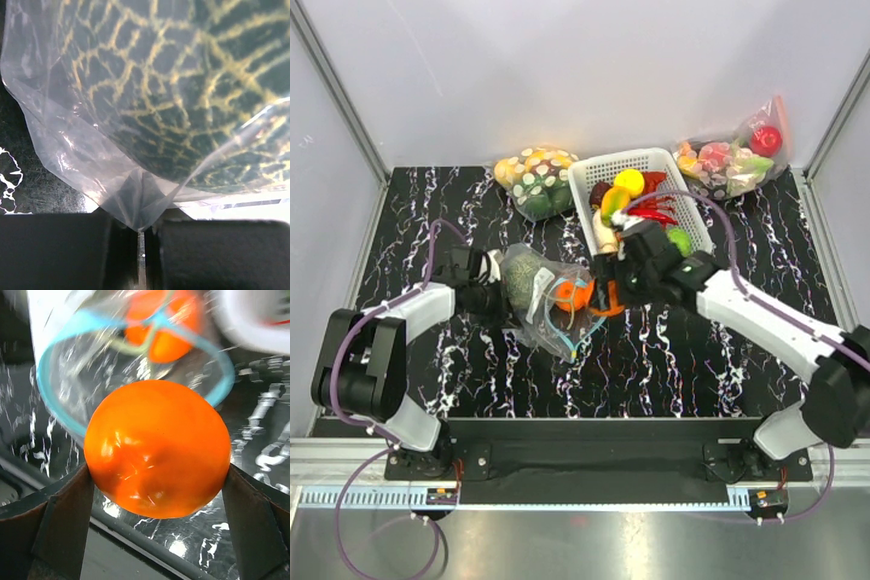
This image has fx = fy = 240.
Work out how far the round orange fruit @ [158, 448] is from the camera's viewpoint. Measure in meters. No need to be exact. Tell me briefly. From the lens, the round orange fruit @ [158, 448] is about 0.11 m away.
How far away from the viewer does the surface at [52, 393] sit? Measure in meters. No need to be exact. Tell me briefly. From the viewpoint of this photo, the surface at [52, 393] is 0.23 m away.
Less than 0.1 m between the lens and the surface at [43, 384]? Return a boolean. false
